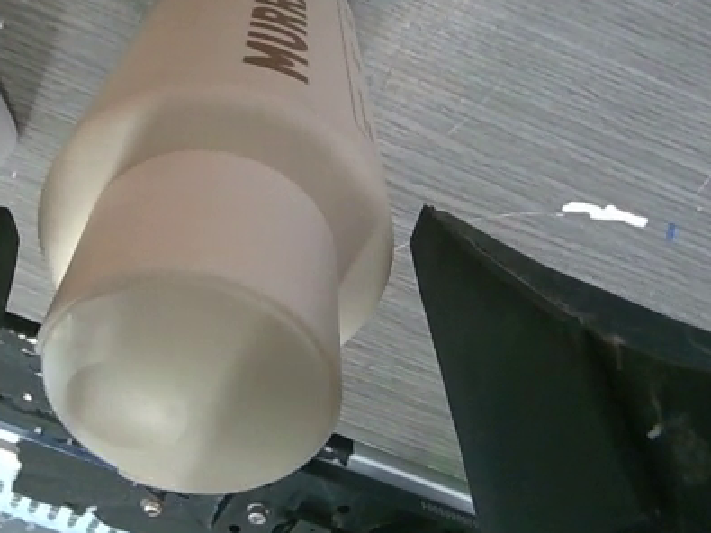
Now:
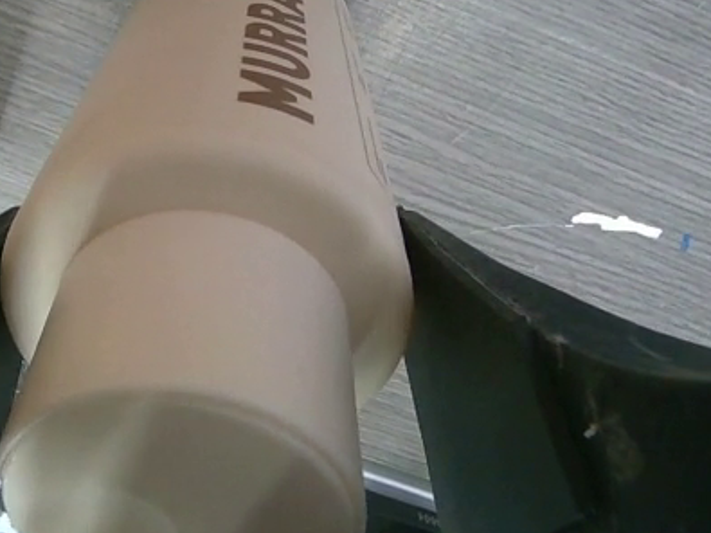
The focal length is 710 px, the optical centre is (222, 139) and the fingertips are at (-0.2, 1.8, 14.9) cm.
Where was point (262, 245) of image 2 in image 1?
[261, 179]
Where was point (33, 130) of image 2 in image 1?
[60, 120]
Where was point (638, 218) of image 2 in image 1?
[625, 208]
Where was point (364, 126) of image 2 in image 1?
[354, 92]
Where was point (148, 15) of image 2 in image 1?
[166, 4]
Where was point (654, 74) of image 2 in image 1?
[634, 69]
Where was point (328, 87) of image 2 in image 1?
[323, 58]
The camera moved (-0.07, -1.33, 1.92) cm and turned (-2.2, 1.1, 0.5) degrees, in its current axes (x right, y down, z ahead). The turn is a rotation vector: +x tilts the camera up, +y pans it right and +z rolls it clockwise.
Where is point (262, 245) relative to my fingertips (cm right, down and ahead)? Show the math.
Same point in image 1: (261, 179)
Lens distortion: small
With the camera's turn undone = (261, 179) rotated by (2.2, -1.1, -0.5) degrees = (248, 151)
Shift in y = 151 - 245 = -94 px
Pixels from centre = 151 - 139 = 12 px
Depth = (focal length * move down - pixels from centre * move ahead) / shift = (710 * (-1.33) - 12 * 1.92) / (-94) = (-944.3 - 23.04) / (-94) = -967.34 / (-94) = 10.3 cm
Right of the camera = (x - centre x) * depth / focal length = (262 - 222) * 10.3 / 710 = 0.6 cm
Down from the camera = (y - centre y) * depth / focal length = (245 - 139) * 10.3 / 710 = 1.5 cm
Offset = (right, down, depth) - fingertips = (0.6, 1.5, 10.3) - (-0.2, 1.8, 14.9) = (0.8, -0.3, -4.6) cm
Between the fingers? no
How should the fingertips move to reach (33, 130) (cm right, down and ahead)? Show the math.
Same point in image 1: (60, 120)
Lens distortion: small
With the camera's turn undone = (60, 120) rotated by (2.2, -1.1, -0.5) degrees = (45, 94)
Shift in y = 94 - 130 = -36 px
Pixels from centre = 94 - 139 = -45 px
Depth = (focal length * move down - pixels from centre * move ahead) / shift = (710 * (-1.33) - (-45) * 1.92) / (-36) = (-944.3 - (-86.4)) / (-36) = -857.9 / (-36) = 23.8 cm
Right of the camera = (x - centre x) * depth / focal length = (33 - 222) * 23.8 / 710 = -6.3 cm
Down from the camera = (y - centre y) * depth / focal length = (130 - 139) * 23.8 / 710 = -0.3 cm
Offset = (right, down, depth) - fingertips = (-6.3, -0.3, 23.8) - (-0.2, 1.8, 14.9) = (-6.1, -2.1, 8.9) cm
Between the fingers? no
